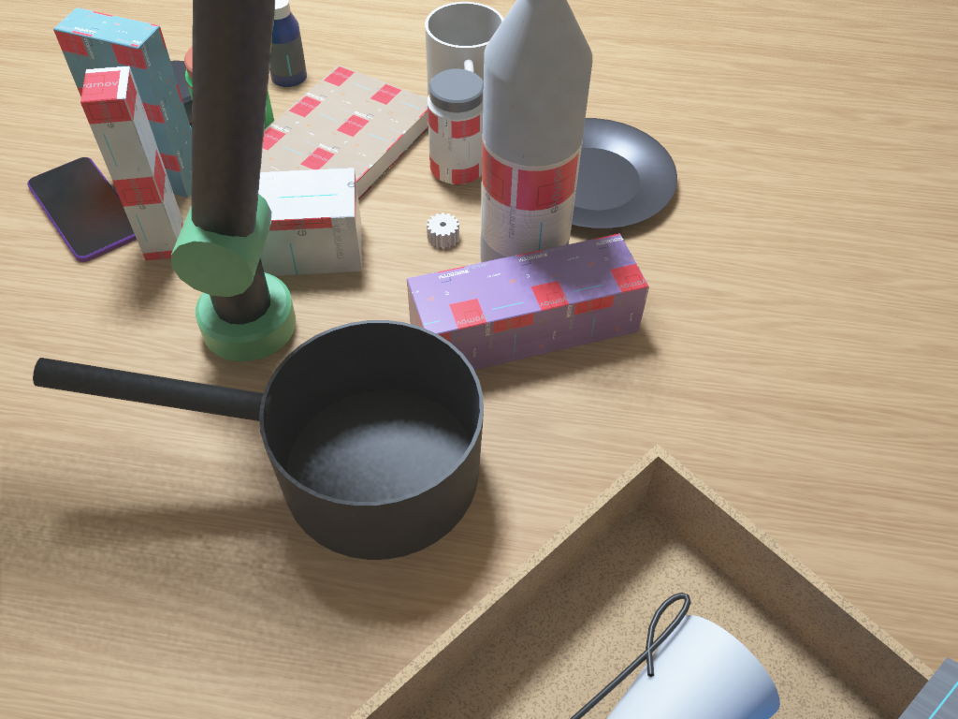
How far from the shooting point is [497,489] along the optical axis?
2.446 feet

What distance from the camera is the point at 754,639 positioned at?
668 millimetres

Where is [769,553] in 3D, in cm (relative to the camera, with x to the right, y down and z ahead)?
(20.8, 13.9, 63.9)

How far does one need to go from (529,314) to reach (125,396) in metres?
0.333

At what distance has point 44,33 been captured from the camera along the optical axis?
3.713 feet

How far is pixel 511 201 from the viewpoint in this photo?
79.5 centimetres

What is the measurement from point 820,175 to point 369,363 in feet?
1.832

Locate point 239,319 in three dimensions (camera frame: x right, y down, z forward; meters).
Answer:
(-0.214, -0.036, 0.799)

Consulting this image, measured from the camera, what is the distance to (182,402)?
67.4 centimetres

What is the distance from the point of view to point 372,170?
0.957 metres

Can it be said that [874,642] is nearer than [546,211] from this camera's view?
Yes

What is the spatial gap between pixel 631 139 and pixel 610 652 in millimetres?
580

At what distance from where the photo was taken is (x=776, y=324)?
2.812 feet

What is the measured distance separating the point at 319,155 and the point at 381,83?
140 mm

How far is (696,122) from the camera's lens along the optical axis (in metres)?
1.040

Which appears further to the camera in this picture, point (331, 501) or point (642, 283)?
point (642, 283)

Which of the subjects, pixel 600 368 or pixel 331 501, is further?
pixel 600 368
